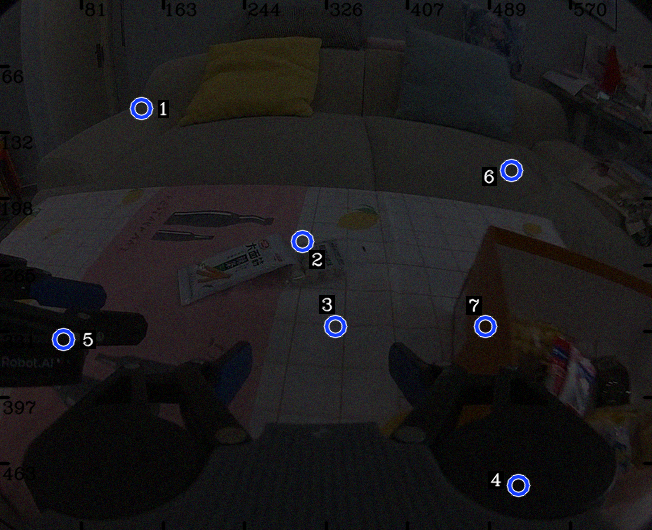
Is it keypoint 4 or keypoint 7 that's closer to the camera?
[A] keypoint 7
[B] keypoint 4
B
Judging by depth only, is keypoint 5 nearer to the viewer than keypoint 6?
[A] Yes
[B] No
A
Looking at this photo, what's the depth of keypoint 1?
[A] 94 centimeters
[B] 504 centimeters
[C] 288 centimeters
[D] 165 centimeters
A
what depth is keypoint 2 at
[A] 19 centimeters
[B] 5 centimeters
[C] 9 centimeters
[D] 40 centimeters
D
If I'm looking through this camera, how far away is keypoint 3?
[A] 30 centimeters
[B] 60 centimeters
A
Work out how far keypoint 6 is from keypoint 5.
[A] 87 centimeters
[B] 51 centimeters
A
